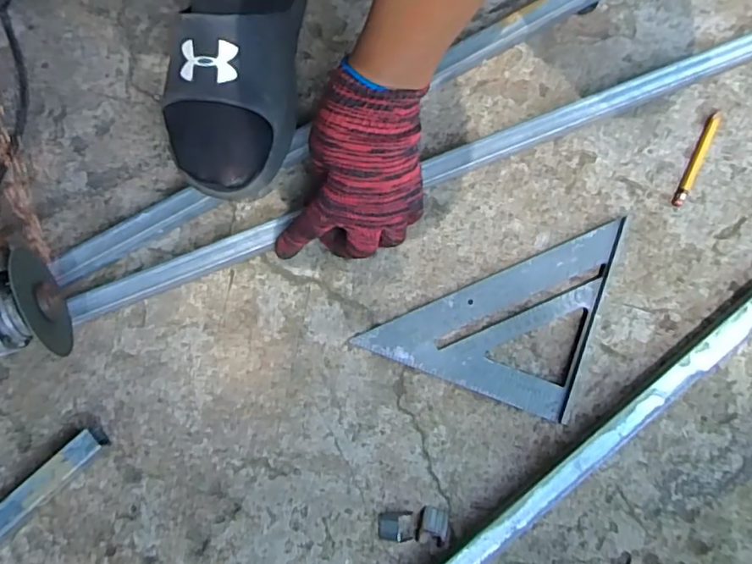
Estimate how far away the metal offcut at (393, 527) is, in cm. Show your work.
Opposite edges: (378, 514), (412, 514)
Actual size ~ 2.6 cm
Size in the image = 412 - 378 = 34 px
Focal length ~ 560 px
Distance from the camera = focal length * actual size / size in the image = 560 * 2.6 / 34 = 42.8 cm
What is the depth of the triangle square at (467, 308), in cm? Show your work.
Opposite edges: (350, 339), (568, 406)
Actual size ~ 18.9 cm
Size in the image = sqrt((568 - 350)**2 + (406 - 339)**2) = 228 px
Distance from the camera = focal length * actual size / size in the image = 560 * 18.9 / 228 = 46.4 cm
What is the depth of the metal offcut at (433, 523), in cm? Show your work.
Opposite edges: (433, 506), (433, 537)
Actual size ~ 2.4 cm
Size in the image = 537 - 506 = 31 px
Distance from the camera = focal length * actual size / size in the image = 560 * 2.4 / 31 = 43.4 cm
